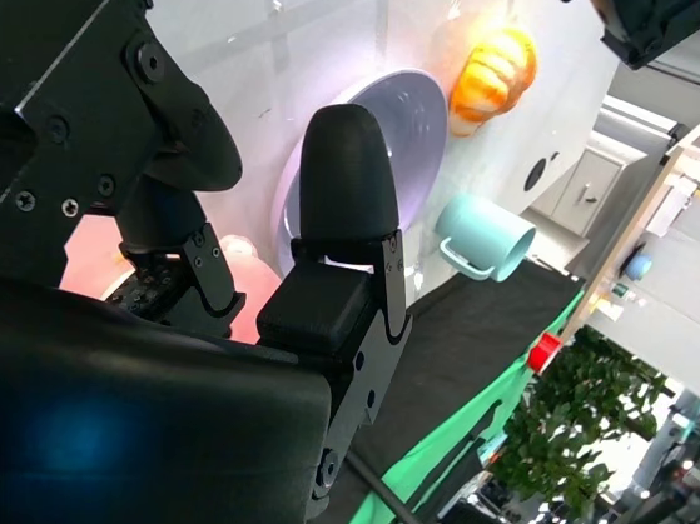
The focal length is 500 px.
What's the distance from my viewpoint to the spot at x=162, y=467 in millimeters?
60 mm
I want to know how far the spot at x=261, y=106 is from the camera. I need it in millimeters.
302 mm
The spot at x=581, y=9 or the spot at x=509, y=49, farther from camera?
the spot at x=581, y=9
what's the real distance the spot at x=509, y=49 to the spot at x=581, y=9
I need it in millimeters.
226 mm
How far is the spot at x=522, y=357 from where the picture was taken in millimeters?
1067 mm
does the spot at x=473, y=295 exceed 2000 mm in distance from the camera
no
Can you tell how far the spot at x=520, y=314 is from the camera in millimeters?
1095 mm
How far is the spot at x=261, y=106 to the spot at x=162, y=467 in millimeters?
272 mm
